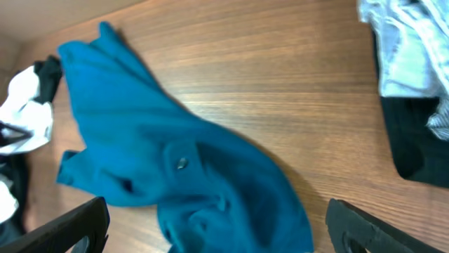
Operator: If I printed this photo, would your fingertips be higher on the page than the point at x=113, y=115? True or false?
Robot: false
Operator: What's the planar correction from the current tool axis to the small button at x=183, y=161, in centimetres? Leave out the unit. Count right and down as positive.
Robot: [-3.7, 4.8]
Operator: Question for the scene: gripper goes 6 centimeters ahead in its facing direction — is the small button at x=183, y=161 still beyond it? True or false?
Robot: true
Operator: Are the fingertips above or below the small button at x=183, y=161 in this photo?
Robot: below
